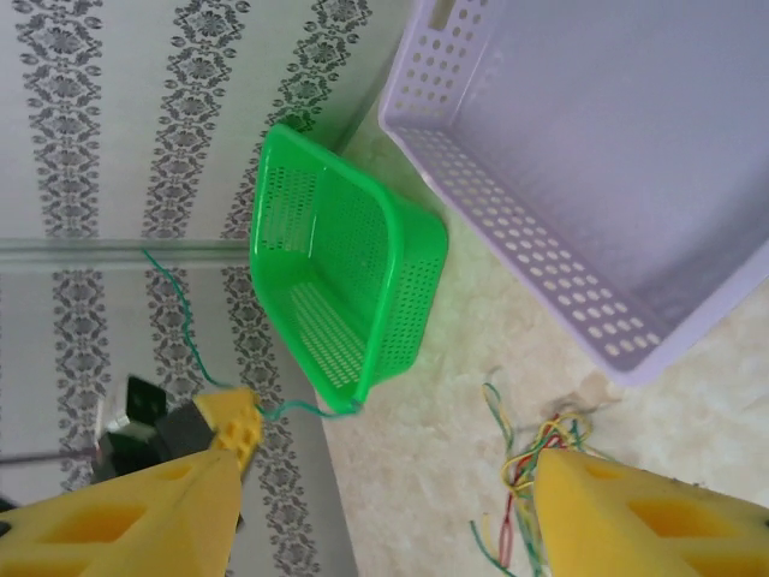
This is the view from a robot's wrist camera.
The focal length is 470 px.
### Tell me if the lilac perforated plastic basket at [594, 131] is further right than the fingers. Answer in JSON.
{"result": true}

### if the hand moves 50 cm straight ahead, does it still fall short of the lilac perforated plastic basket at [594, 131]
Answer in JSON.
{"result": false}

